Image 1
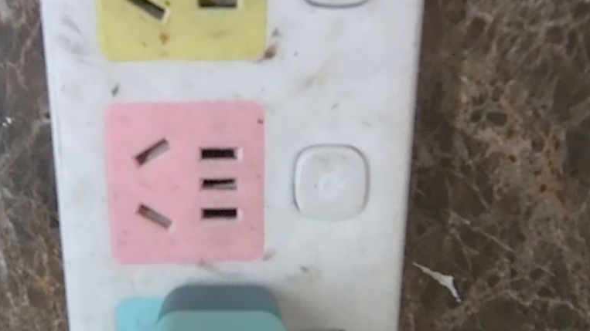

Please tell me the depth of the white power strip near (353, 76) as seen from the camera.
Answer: The white power strip near (353, 76) sits 0.107 m from the camera.
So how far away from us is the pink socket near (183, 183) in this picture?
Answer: In this image, the depth of the pink socket near (183, 183) is roughly 0.111 m.
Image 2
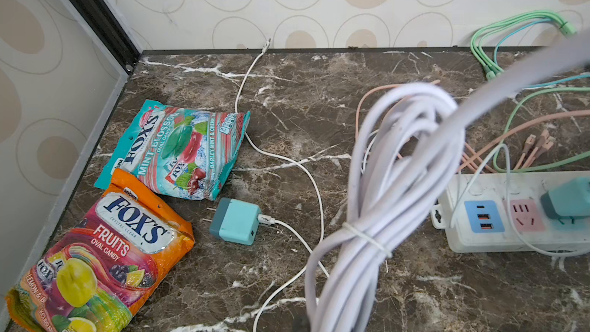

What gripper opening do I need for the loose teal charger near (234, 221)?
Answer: In reality, the loose teal charger near (234, 221) is 0.049 m wide.
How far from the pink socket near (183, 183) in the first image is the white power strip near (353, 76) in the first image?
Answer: The distance from the white power strip near (353, 76) in the first image to the pink socket near (183, 183) in the first image is 0.041 m.
